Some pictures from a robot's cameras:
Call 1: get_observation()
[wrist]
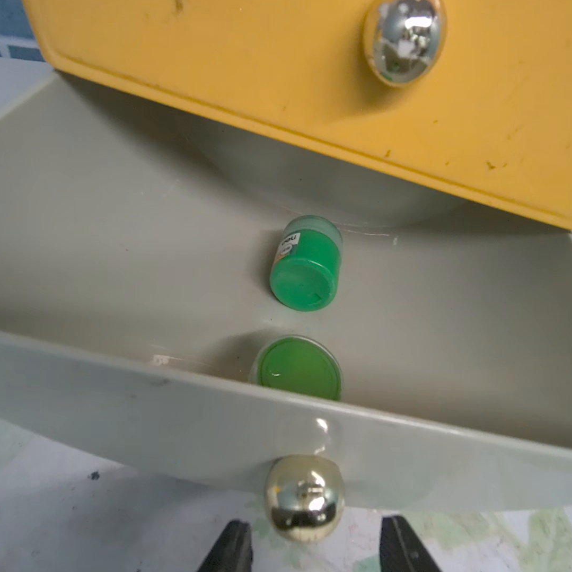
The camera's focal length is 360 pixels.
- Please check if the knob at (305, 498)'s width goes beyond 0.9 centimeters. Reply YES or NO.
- YES
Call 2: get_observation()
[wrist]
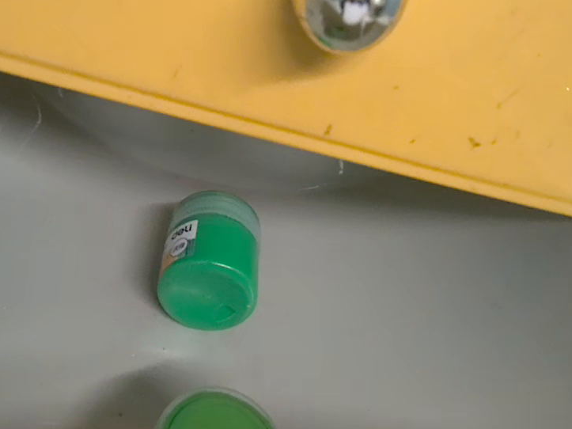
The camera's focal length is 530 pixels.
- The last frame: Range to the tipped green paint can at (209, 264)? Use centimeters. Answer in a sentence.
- The tipped green paint can at (209, 264) lies at roughly 15.6 centimeters from the camera.
